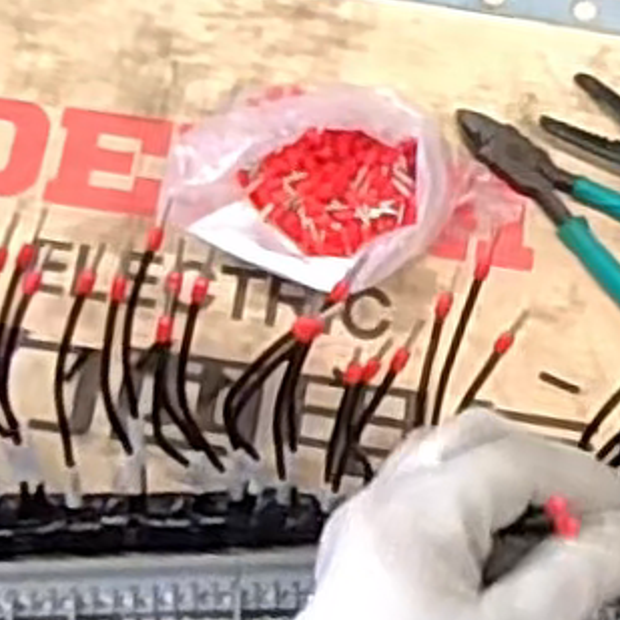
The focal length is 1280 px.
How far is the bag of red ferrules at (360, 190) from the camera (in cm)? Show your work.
Opposite edges: (159, 215), (517, 215)
Actual span ≈ 13.2 cm
Span in the image = 517 − 159 = 358 px
Depth = focal length × actual span ÷ span in the image = 1280 × 13.2 ÷ 358 = 47.2 cm
